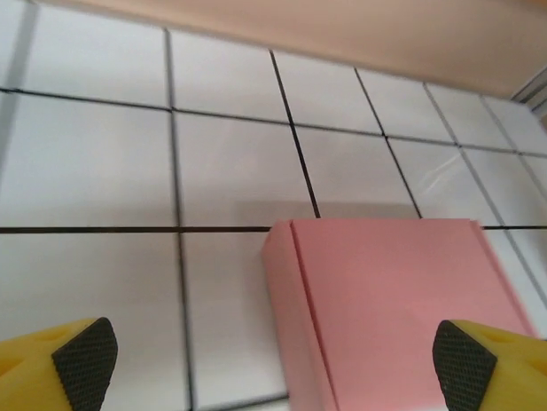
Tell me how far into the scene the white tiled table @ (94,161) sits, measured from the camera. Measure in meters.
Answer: 0.217 m or so.
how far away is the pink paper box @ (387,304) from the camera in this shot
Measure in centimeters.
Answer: The depth is 18.7 cm.
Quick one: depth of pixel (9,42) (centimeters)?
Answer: The depth is 24.1 cm.
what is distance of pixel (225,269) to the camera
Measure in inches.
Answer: Approximately 8.3 in.
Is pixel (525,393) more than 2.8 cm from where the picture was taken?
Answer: yes
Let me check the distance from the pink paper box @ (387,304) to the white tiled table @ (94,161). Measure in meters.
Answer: approx 0.193 m
